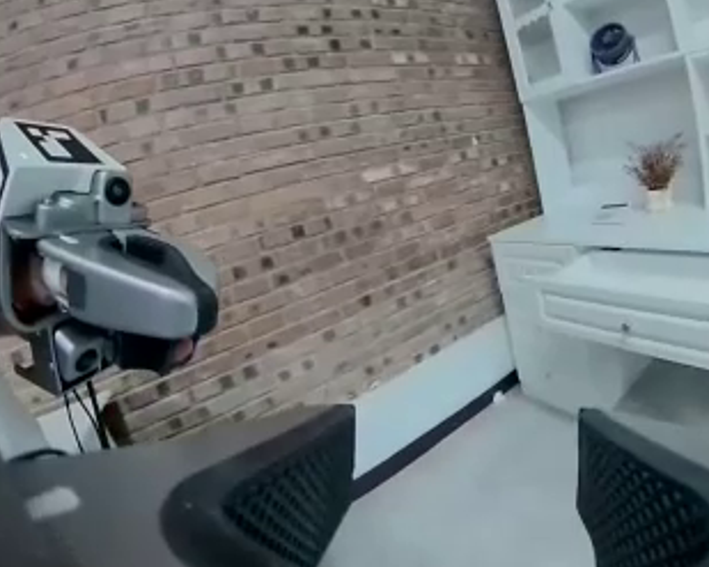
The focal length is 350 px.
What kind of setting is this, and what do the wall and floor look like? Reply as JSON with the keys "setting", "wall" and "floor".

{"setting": "indoor room", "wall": "brown brick pattern", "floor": "light grey"}

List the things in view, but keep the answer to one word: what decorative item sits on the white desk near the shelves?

Plant

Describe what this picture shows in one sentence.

A tilted view past two dark gripper jaws shows a grey and white handheld or robotic device on the left, a brick-patterned wall, and a white desk with shelves and an open drawer on the right.

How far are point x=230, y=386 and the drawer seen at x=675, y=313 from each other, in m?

1.196 m

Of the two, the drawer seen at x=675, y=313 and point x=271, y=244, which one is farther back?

Point x=271, y=244

